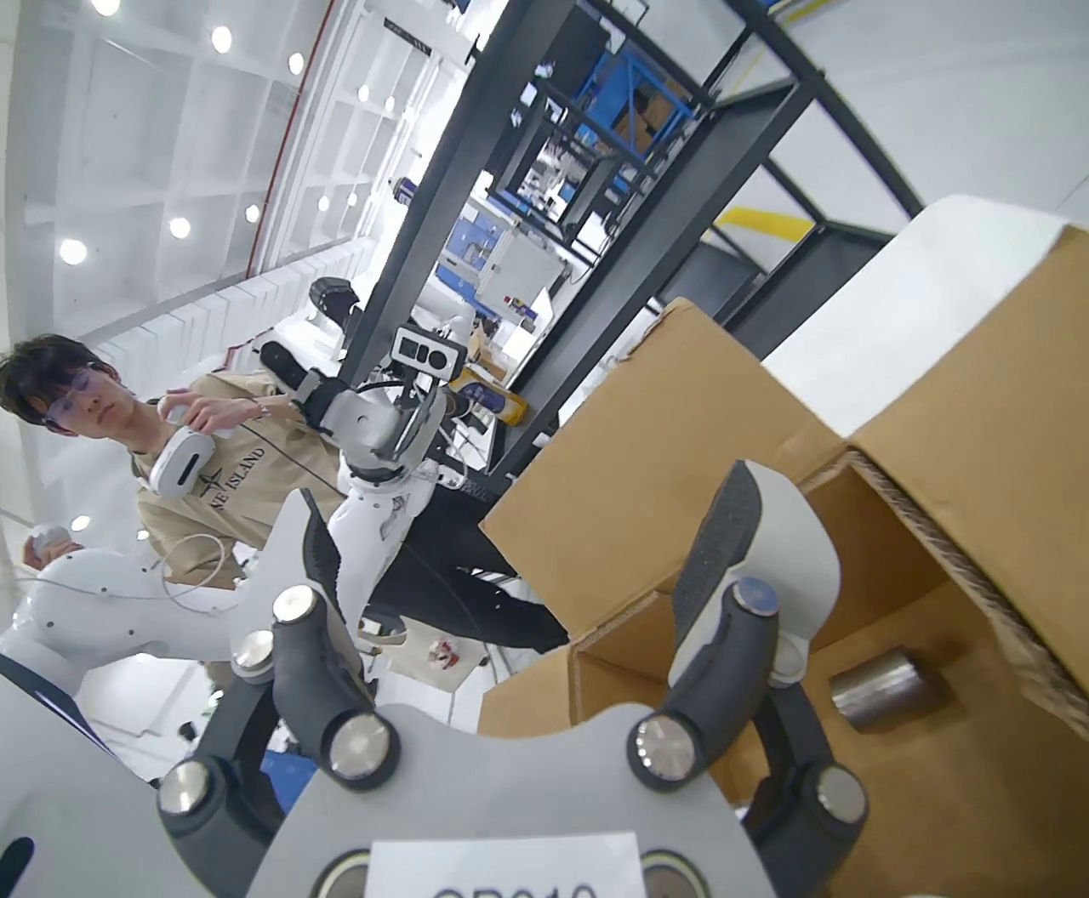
Q1. Hit the box @ (955, 509) from its right side, as seen in the image: would it move toward the picture's middle?
A1. yes

Q2. To slide the short metal cylinder @ (879, 693) toward the centre of the photo, which side of it should you push on, left or right?
A2. right

